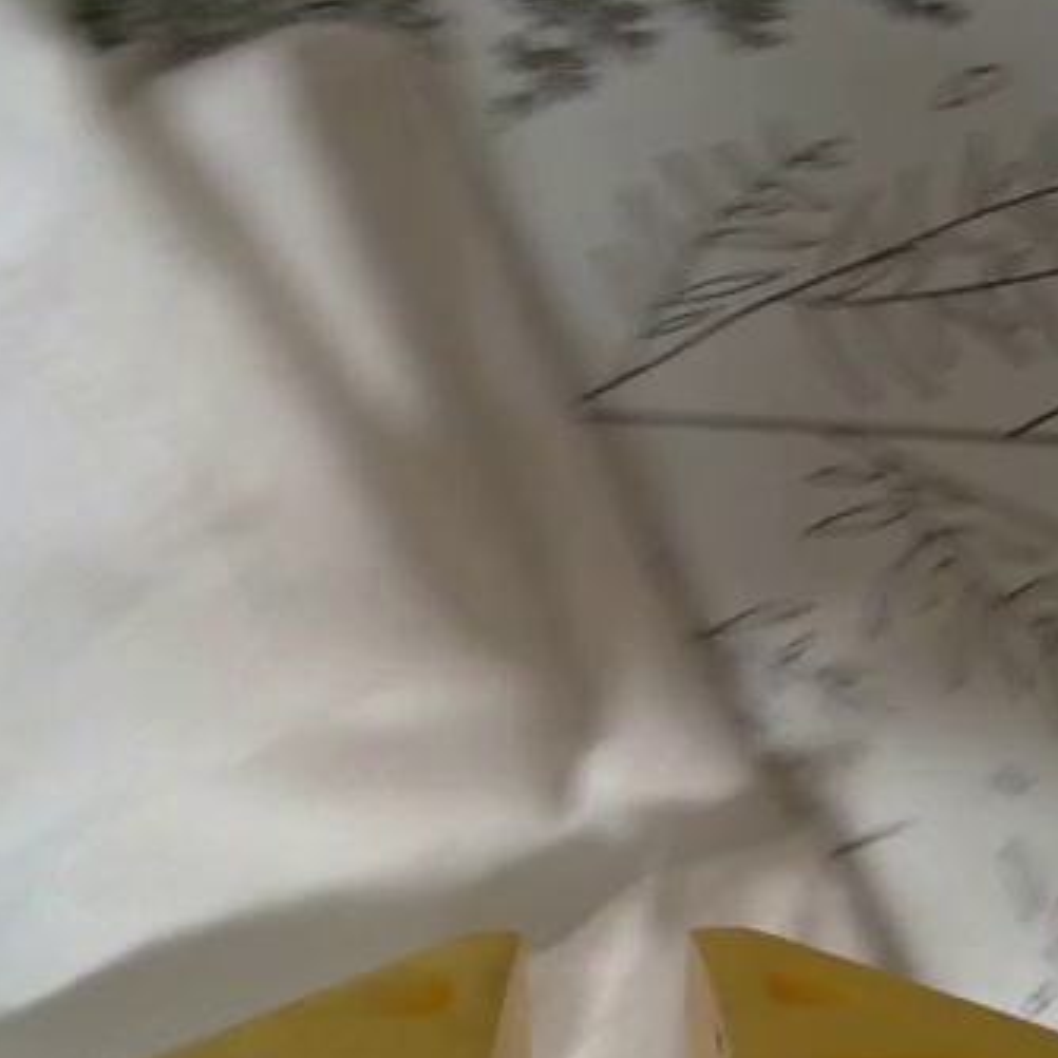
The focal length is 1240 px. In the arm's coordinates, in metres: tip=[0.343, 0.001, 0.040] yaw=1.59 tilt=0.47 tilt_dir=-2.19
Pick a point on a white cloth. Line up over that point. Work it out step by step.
White cloth: pixel (99, 555)
Where the gripper would land: (711, 841)
Offset right in the picture ≈ -0.066 m
Offset up in the picture ≈ 0.026 m
Picture right, in the arm's axes = (cos(yaw), sin(yaw)) = (cos(1.59), sin(1.59)) = (-0.019, 1.000)
Picture up, in the arm's axes = (-sin(yaw), cos(yaw)) = (-1.000, -0.019)
Move = offset right × picture right + offset up × picture up = -0.066 × (-0.019, 1.000) + 0.026 × (-1.000, -0.019) = (-0.025, -0.066) m
New position = tip + move = (0.343, 0.001) + (-0.025, -0.066) = (0.318, -0.065) m
Distance to move = √((-0.025)² + (-0.066)²) = 0.071 m
Lined up already (within 0.02 m)? 0.071 ≥ 0.02, so no
